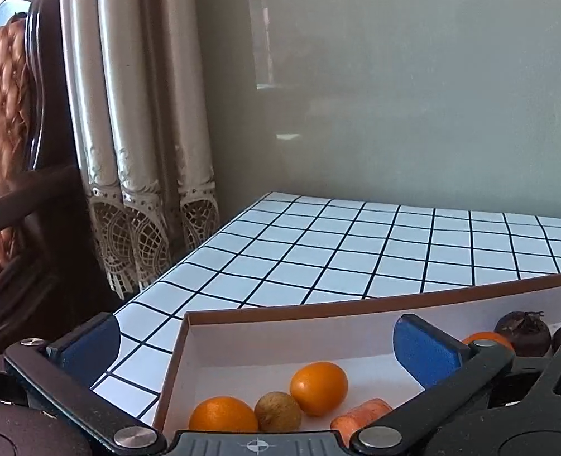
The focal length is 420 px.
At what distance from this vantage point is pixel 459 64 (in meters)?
0.477

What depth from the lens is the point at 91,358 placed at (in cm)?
10.7

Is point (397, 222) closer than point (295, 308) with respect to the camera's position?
No

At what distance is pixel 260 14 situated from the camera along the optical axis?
0.554 metres

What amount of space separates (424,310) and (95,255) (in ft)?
1.902

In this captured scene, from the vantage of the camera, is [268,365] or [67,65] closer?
[268,365]

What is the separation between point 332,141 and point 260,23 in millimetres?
204

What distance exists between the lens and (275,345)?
0.871 ft

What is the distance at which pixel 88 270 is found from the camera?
0.668 meters

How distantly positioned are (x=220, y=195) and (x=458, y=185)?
375mm

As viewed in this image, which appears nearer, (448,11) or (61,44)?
(448,11)

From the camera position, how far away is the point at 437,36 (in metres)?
0.475

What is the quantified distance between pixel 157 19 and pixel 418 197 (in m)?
0.444

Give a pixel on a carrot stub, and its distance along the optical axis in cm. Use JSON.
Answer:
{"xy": [360, 412], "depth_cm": 19.8}

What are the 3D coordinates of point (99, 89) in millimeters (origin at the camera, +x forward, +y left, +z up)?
(517, 249, 192)

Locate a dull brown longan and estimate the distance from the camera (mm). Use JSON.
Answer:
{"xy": [279, 412], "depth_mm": 209}

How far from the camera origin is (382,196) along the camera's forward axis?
58.1 cm

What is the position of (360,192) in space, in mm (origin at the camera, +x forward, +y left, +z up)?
(592, -116, 51)

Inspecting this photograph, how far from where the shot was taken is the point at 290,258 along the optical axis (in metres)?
0.428
